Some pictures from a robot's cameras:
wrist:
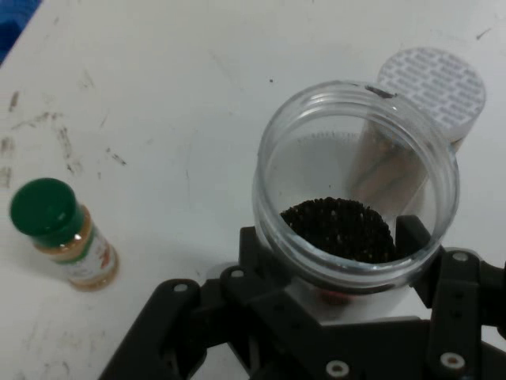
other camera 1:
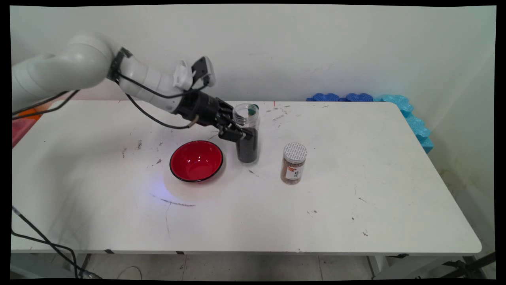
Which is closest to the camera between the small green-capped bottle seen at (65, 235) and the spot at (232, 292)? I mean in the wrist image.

The spot at (232, 292).

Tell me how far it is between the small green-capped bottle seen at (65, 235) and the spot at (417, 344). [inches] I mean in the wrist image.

~8.9 inches.

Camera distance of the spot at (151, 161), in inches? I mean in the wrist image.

~15.9 inches.

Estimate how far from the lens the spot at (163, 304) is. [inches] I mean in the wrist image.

~5.1 inches.

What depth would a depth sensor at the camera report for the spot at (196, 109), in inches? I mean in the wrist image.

~17.0 inches.

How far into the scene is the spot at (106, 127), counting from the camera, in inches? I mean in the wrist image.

~16.6 inches.

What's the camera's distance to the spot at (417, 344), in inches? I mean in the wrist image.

~4.3 inches.

